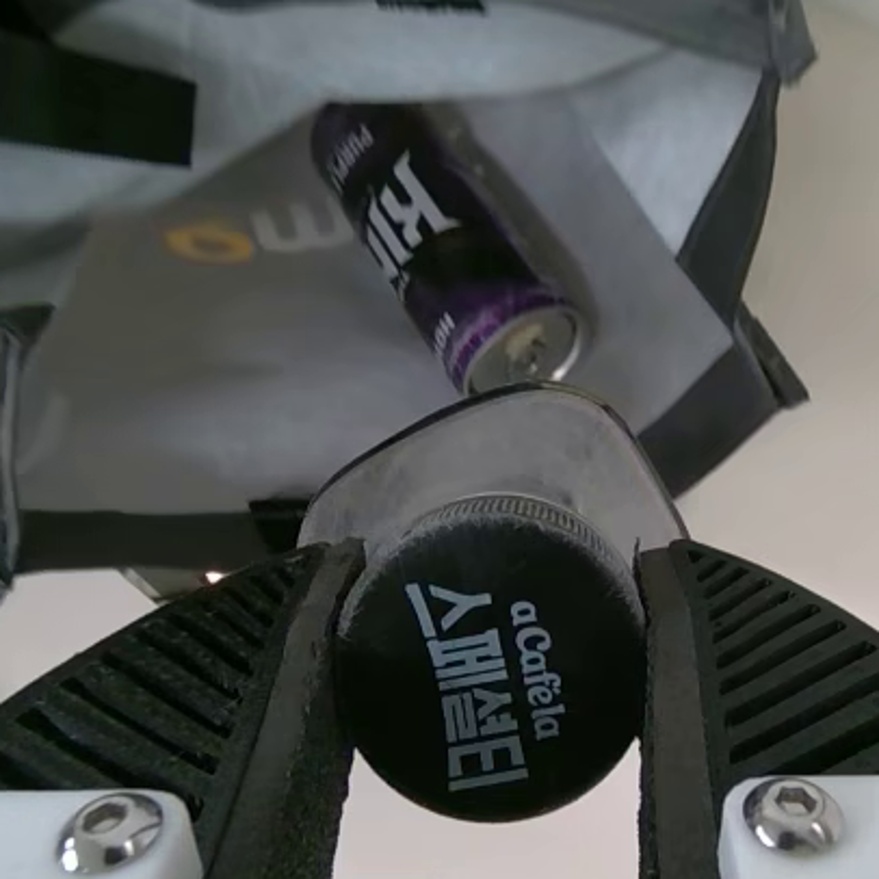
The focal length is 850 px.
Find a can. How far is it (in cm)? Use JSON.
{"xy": [501, 325], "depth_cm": 29.9}
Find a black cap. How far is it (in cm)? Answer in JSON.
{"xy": [490, 665], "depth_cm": 9.8}
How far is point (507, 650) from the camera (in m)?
0.098
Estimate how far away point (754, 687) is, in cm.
8.7
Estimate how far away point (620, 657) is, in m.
0.098
